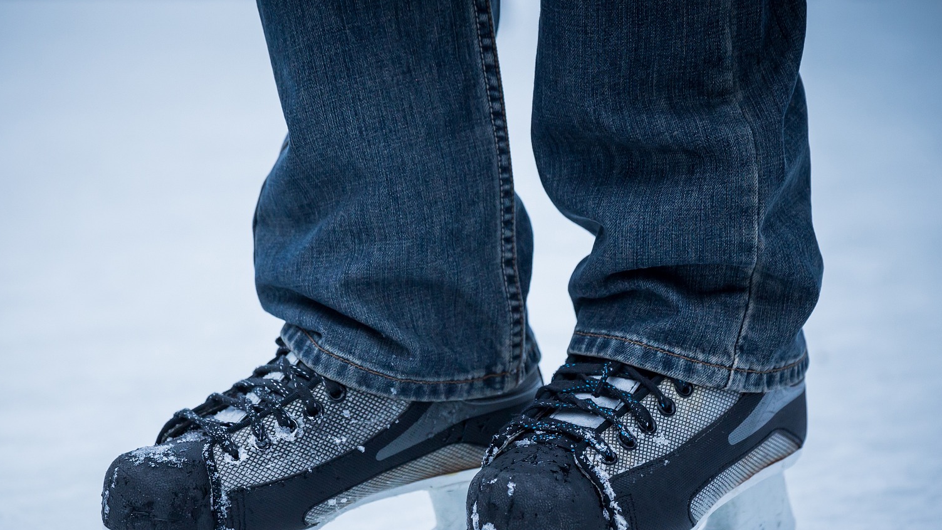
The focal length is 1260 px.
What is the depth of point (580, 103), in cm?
75.3
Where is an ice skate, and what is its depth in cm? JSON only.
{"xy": [282, 496], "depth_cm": 77.4}
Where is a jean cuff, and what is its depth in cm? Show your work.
Position in the image: (399, 383)
Edge pixels: (286, 344), (517, 385)
Apparent size = √((517 − 286)² + (385 − 344)²) = 235 px
True size ≈ 14.8 cm
Distance from the camera = focal length × true size / apparent size = 1260 × 14.8 / 235 = 79.4 cm
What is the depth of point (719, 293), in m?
0.756
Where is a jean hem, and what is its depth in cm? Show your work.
Position in the image: (687, 364)
Edge pixels: (570, 342), (796, 383)
Apparent size = √((796 − 570)² + (383 − 342)²) = 230 px
True size ≈ 14.0 cm
Distance from the camera = focal length × true size / apparent size = 1260 × 14.0 / 230 = 76.7 cm
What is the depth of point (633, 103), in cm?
74.0
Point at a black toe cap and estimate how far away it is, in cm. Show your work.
Position in the image: (535, 502)
Edge pixels: (469, 490), (602, 513)
Apparent size = √((602 − 469)² + (513 − 490)²) = 135 px
True size ≈ 7.6 cm
Distance from the camera = focal length × true size / apparent size = 1260 × 7.6 / 135 = 70.9 cm
